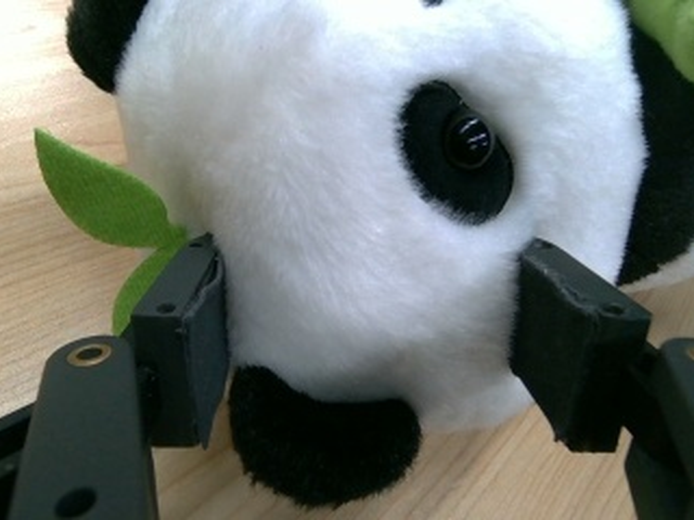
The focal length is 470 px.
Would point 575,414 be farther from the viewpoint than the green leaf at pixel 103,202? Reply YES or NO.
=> NO.
